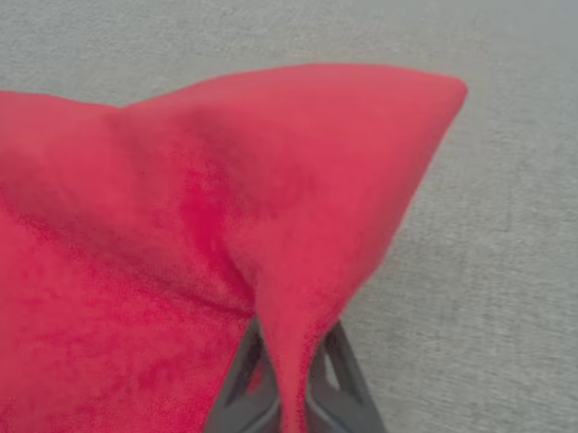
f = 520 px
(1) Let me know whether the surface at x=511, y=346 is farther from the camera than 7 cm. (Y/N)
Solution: Y
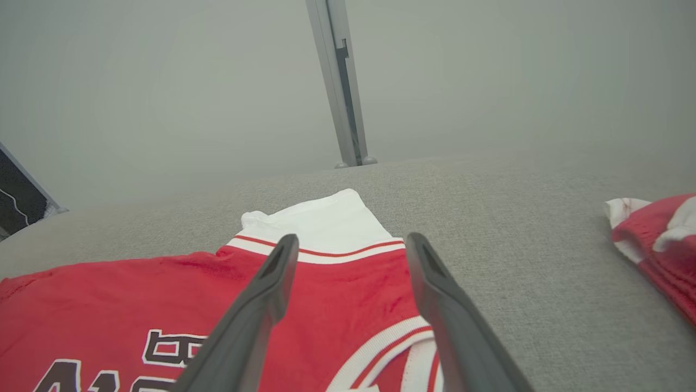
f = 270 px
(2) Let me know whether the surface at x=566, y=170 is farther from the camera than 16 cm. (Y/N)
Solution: Y
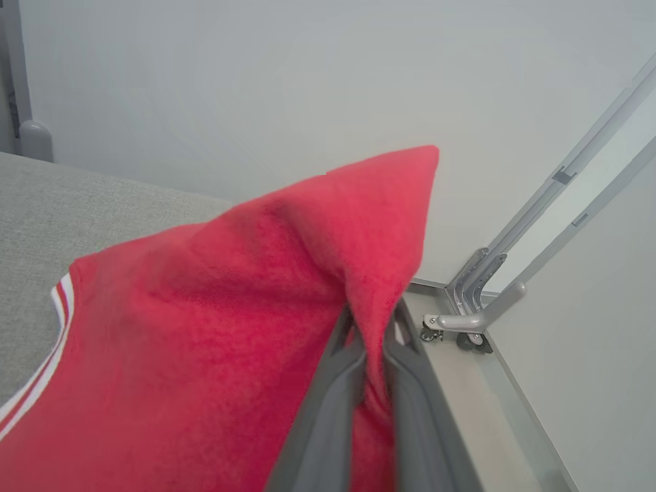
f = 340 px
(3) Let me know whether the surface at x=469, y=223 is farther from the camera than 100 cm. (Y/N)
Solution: N
